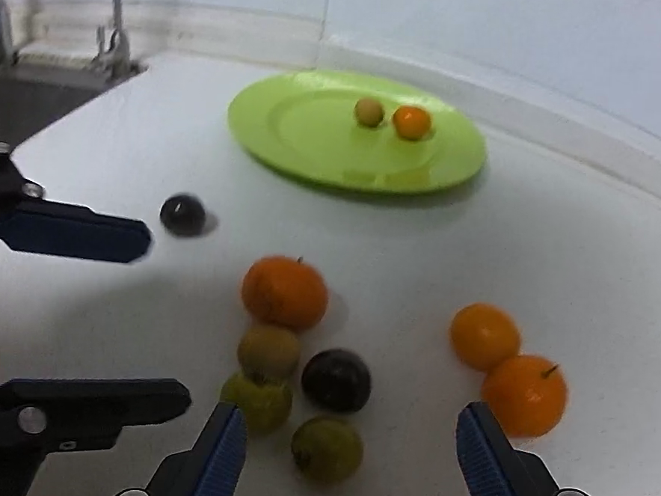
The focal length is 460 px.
Q1. To reach the orange at pixel (525,392) from the image centre, should the gripper move away from or towards the image's left edge?
A1. Away from.

Q2. For a person facing the camera, which one is on their right, the dark fruit at pixel (334,378) or the orange at pixel (525,392)?
A2. The dark fruit.

